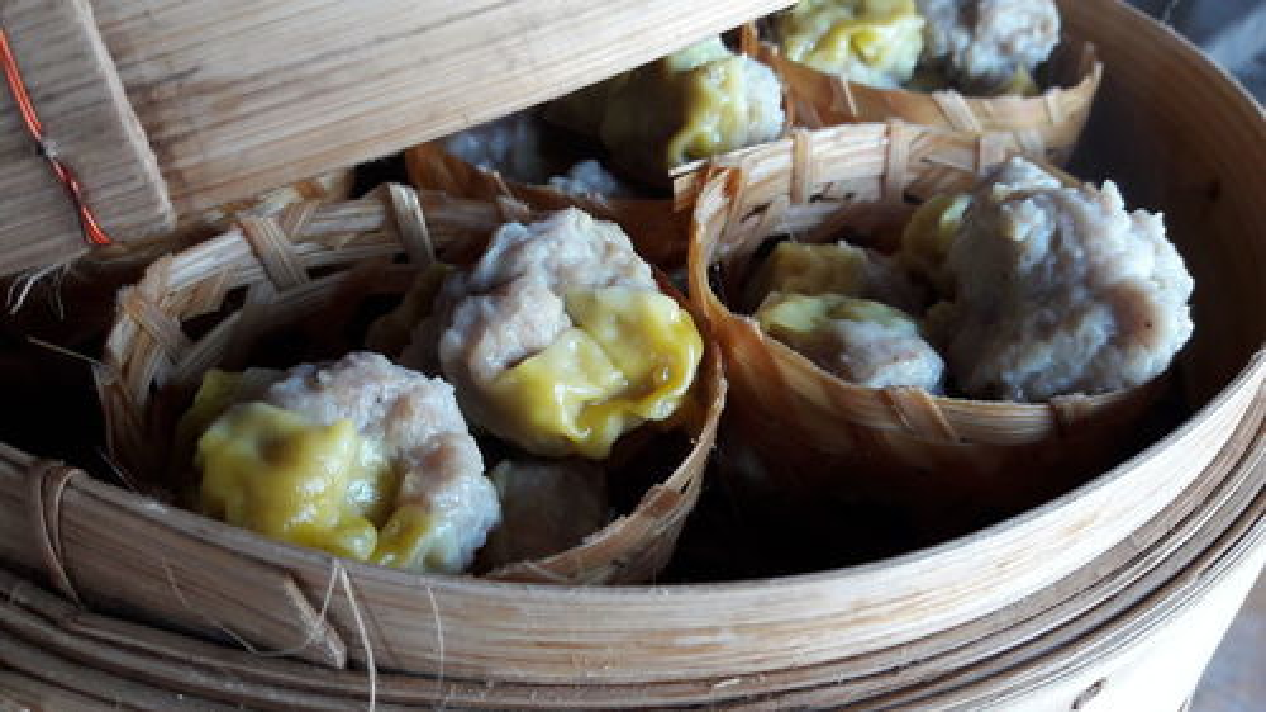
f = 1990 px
Operator: Determine the physical width of the bamboo steamer basket at (x=327, y=297). Roughly is fine. Tell me briefly.
Robot: Around 94 mm, I'd say.
Operator: Compute the real length of the steamed pork dumpling at (x=350, y=464). Roughly is fine. Tell me briefly.
Robot: It's about 42 mm long.
Operator: Which sits in front relative to the camera, the bamboo steamer basket at (x=327, y=297) or the steamed pork dumpling at (x=350, y=464)? Tell me briefly.
Robot: the steamed pork dumpling
